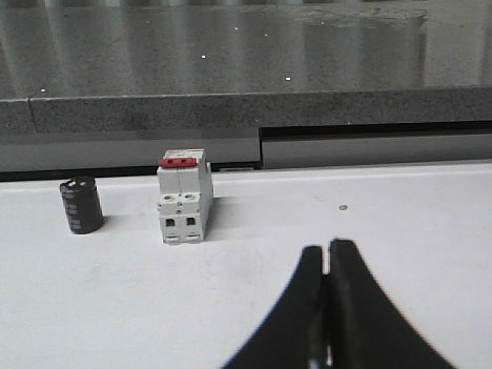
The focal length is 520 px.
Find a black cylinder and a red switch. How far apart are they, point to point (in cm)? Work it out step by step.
Black cylinder: pixel (81, 204), depth ≈ 47.0 cm
Red switch: pixel (183, 199), depth ≈ 45.2 cm
Gap in the image plane ≈ 9.7 cm
Depth gap = 47.0 - 45.2 = 1.8 cm
Total distance = √(gap in the image plane² + depth gap²) = √(9.7² + 1.8²) = 9.9 cm
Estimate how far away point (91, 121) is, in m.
0.548
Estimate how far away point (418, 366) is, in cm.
6.8
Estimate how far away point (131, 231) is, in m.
0.486
